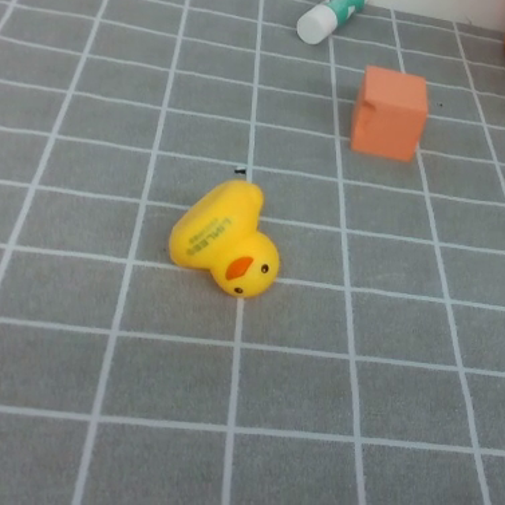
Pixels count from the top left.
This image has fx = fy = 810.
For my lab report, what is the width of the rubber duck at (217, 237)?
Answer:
0.044 m
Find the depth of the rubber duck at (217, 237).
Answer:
0.336 m
